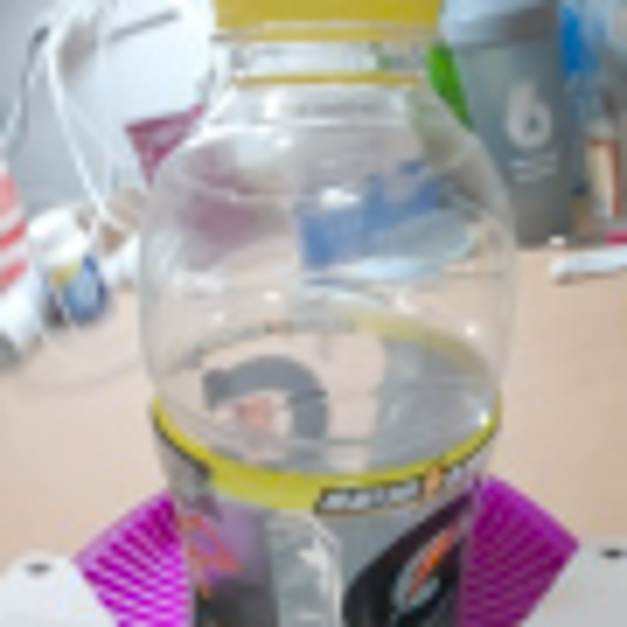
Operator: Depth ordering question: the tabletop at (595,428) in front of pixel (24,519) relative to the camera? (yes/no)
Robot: yes
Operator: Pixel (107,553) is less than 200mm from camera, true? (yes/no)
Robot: yes
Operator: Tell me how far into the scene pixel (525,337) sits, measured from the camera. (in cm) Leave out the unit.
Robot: 39.0
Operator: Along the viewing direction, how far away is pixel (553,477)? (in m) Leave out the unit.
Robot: 0.283
